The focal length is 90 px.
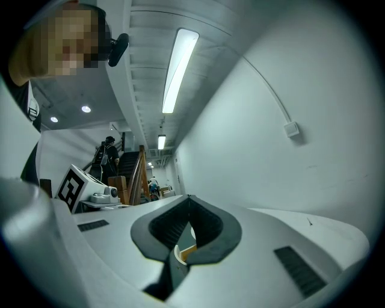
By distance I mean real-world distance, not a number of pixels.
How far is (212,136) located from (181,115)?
125.6 cm

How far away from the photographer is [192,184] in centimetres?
236.7

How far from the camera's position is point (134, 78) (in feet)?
3.211

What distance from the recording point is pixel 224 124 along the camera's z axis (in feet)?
3.594

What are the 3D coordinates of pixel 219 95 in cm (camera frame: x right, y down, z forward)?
(38.7, -77.4, 107.6)

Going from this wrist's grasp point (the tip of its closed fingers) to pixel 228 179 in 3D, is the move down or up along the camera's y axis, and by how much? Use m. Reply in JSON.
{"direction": "down", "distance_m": 0.285}

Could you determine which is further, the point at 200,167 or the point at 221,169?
the point at 200,167

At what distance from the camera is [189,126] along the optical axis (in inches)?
85.67

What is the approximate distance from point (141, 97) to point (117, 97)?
45.7 cm

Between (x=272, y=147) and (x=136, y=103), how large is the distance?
6.869 ft

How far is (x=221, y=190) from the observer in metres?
1.256

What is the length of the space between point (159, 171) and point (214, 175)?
5.255 metres

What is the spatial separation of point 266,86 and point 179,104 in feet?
5.320

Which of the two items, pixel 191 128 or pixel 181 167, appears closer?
pixel 191 128

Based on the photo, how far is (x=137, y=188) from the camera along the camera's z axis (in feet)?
5.604

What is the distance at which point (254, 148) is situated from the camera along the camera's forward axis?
741 millimetres

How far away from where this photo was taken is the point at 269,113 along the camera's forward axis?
1.859 ft

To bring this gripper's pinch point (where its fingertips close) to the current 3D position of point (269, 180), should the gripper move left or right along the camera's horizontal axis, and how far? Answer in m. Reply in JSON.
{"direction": "right", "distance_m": 0.672}

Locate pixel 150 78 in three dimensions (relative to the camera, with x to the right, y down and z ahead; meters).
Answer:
(-0.614, -1.119, 1.076)

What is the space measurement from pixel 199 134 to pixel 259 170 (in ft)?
4.138

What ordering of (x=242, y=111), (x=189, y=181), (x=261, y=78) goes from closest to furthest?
(x=261, y=78) → (x=242, y=111) → (x=189, y=181)

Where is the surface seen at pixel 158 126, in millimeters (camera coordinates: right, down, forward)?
(-936, -759, 2492)

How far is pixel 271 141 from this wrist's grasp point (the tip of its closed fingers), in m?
0.820

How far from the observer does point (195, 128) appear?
1.866m

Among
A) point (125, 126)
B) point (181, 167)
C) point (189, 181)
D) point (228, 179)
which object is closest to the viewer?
point (228, 179)

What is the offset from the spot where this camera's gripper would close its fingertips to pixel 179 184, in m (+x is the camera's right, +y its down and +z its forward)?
(-0.453, 1.280, 3.626)

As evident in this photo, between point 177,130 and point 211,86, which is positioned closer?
point 211,86
